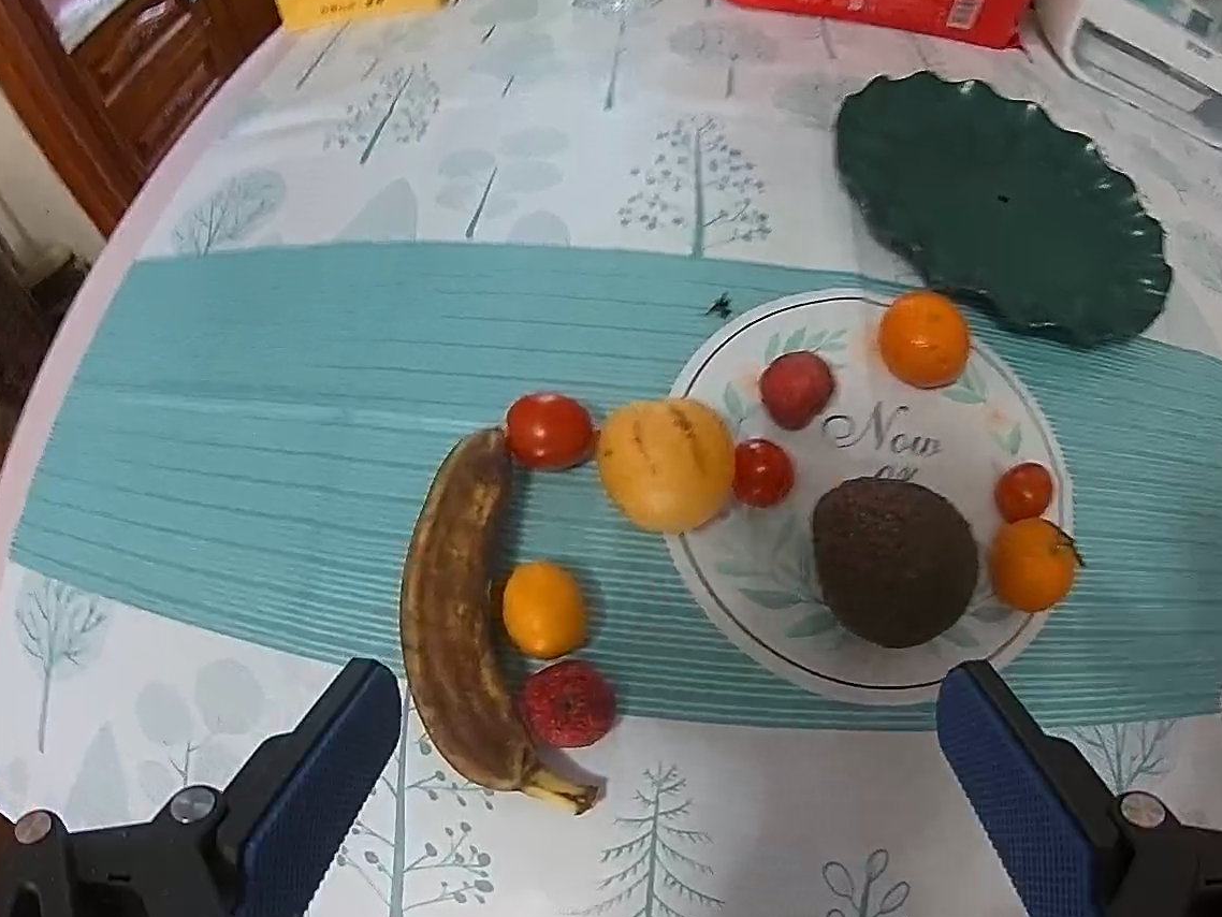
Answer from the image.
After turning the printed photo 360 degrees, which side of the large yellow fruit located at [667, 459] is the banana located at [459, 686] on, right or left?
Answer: Left.
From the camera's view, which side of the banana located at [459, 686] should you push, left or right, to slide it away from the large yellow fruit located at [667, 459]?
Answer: Right.
